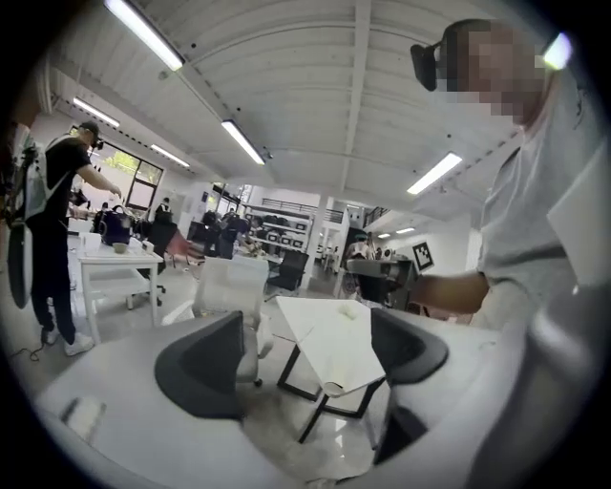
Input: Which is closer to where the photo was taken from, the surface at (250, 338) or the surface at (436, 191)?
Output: surface at (250, 338)
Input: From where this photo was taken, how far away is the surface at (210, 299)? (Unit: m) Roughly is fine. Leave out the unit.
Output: 0.8
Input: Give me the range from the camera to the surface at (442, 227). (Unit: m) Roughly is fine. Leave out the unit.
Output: 3.4
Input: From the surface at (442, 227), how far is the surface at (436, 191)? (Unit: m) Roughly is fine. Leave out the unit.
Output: 1.6
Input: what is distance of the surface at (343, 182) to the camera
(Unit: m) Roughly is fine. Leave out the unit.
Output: 3.1
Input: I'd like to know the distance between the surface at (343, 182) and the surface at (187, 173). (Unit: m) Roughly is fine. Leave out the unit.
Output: 5.3
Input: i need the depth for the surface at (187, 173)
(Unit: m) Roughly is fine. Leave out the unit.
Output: 3.9
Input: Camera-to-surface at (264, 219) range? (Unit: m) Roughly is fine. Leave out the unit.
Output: 3.7
